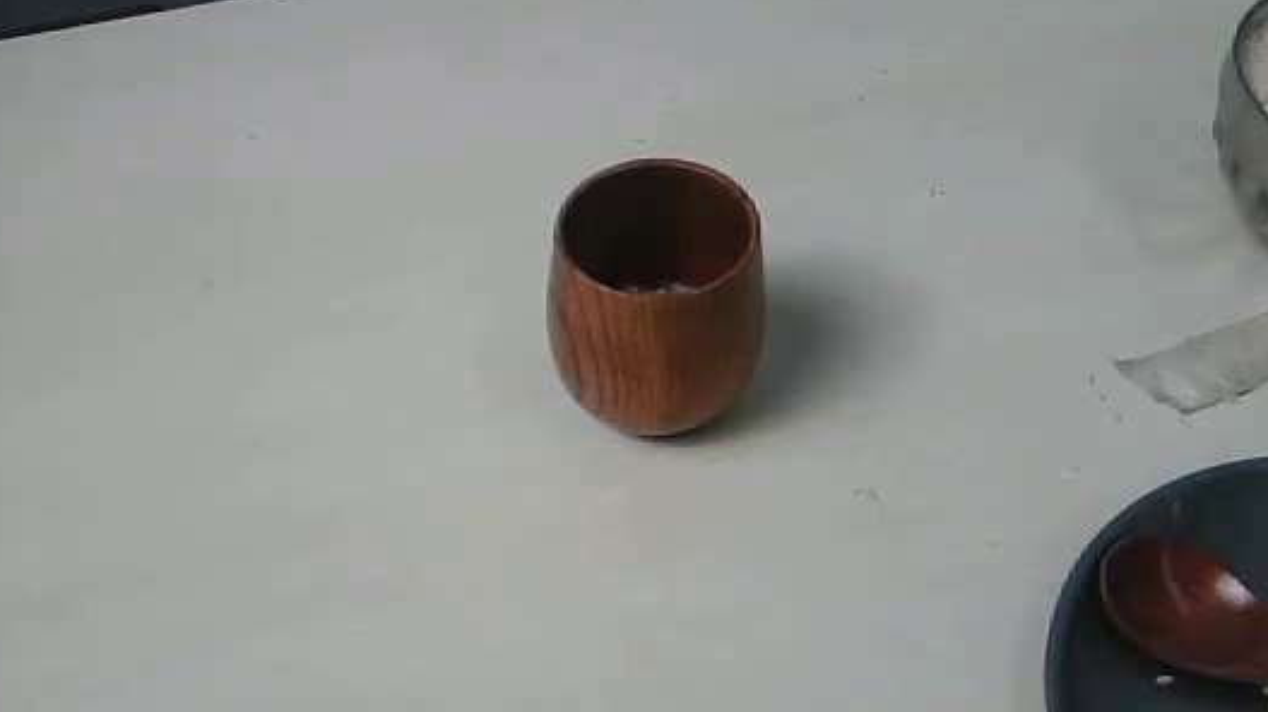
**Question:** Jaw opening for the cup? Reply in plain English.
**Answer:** 6.9 cm wide.

